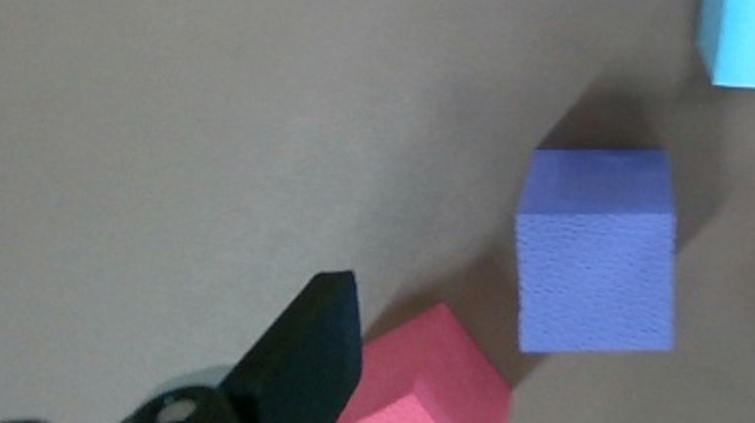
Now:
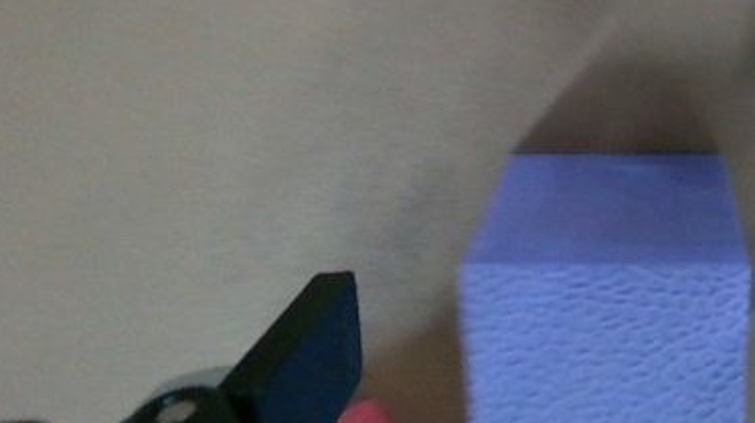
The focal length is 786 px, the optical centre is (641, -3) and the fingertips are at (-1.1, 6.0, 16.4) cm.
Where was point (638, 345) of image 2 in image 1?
[613, 257]
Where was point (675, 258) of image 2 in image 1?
[635, 211]
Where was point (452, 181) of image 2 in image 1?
[499, 166]
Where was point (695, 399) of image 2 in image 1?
[644, 287]
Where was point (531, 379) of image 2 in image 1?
[554, 277]
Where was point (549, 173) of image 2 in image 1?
[560, 161]
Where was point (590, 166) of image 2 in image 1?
[585, 157]
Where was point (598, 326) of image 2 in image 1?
[591, 248]
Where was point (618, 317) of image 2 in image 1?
[602, 242]
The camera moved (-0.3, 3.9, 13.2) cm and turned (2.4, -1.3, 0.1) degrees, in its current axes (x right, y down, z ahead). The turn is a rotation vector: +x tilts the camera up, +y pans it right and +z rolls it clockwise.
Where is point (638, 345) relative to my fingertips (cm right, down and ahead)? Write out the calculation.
In image 1: (613, 257)
Lens distortion: small
Without the rotation = (613, 257) rotated by (-2.4, 1.3, -0.1) degrees = (631, 294)
Disparity in y = 294 - 345 = -51 px
Pixels from centre = 294 - (-3) = 297 px
Depth = (focal length · move down - pixels from centre · move ahead) / disparity = (786 · 3.9 - 297 · 13.2) / (-51) = (3065.4 - 3920.4) / (-51) = -855 / (-51) = 16.8 cm
Right of the camera = (x - centre x) · depth / focal length = (638 - 641) · 16.8 / 786 = -0.1 cm
Down from the camera = (y - centre y) · depth / focal length = (345 - (-3)) · 16.8 / 786 = 7.4 cm
Offset = (right, down, depth) - fingertips = (-0.1, 7.4, 16.8) - (-1.1, 6.0, 16.4) = (1.0, 1.4, 0.4) cm
Would closing now pinch that exact spot? maybe
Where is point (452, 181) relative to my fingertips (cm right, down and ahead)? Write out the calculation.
In image 1: (499, 166)
Lens distortion: small
Without the rotation = (499, 166) rotated by (-2.4, 1.3, -0.1) degrees = (516, 200)
Disparity in x = 516 - 452 = 64 px
Pixels from centre = 516 - 641 = -125 px
Depth = (focal length · move right - pixels from centre · move ahead) / disparity = (786 · (-0.3) - (-125) · 13.2) / 64 = (-235.8 - (-1650)) / 64 = 1414.2 / 64 = 22.1 cm
Right of the camera = (x - centre x) · depth / focal length = (452 - 641) · 22.1 / 786 = -5.3 cm
Down from the camera = (y - centre y) · depth / focal length = (181 - (-3)) · 22.1 / 786 = 5.2 cm
Offset = (right, down, depth) - fingertips = (-5.3, 5.2, 22.1) - (-1.1, 6.0, 16.4) = (-4.2, -0.8, 5.7) cm
Would closing now pinch that exact spot? no
